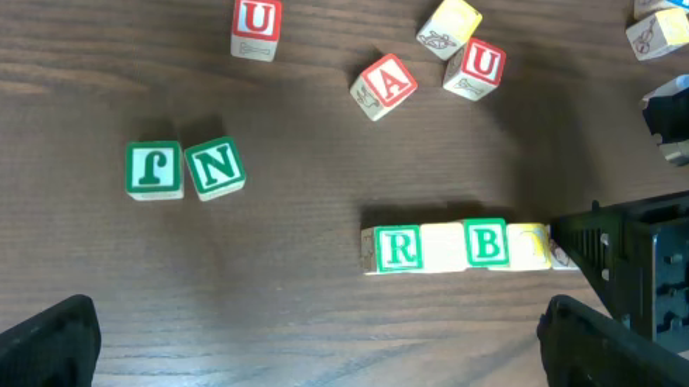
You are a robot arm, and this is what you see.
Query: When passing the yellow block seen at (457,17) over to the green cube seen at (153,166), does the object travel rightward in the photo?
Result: no
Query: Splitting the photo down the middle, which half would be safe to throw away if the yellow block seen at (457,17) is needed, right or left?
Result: left
